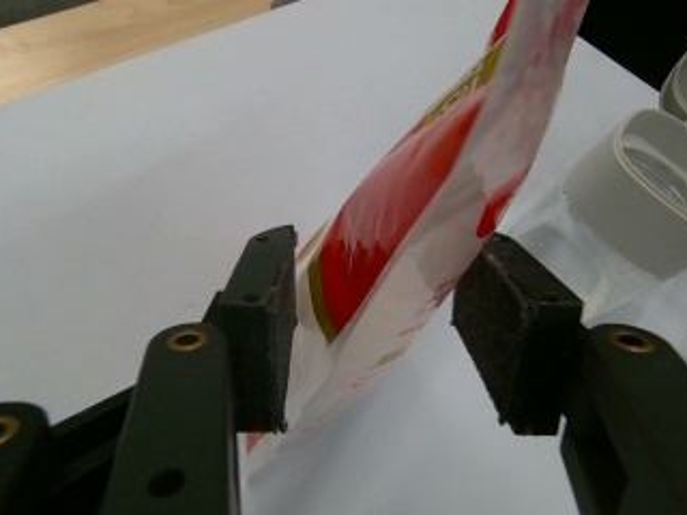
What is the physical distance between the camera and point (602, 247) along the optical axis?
23.9 centimetres

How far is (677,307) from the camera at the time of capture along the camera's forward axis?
0.331 m

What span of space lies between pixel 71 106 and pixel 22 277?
115 mm

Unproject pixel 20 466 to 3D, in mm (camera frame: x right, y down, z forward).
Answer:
(-36, 24, 51)

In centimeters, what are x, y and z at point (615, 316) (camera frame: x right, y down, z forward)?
(17.9, 3.9, 31.1)

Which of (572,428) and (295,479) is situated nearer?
(572,428)

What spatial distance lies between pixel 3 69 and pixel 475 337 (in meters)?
0.343

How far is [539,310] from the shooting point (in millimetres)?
74

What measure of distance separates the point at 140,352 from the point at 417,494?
14.2 centimetres

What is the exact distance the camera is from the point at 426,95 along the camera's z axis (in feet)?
1.228

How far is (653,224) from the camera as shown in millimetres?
217

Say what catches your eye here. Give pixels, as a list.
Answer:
- pouch (413, 202)

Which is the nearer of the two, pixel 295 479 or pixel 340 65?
pixel 295 479

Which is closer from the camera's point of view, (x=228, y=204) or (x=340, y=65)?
(x=228, y=204)

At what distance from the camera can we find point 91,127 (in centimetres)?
26.4

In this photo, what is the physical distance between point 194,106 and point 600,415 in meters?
0.291

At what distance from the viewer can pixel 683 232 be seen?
0.213 meters

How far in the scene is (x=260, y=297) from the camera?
0.255 feet
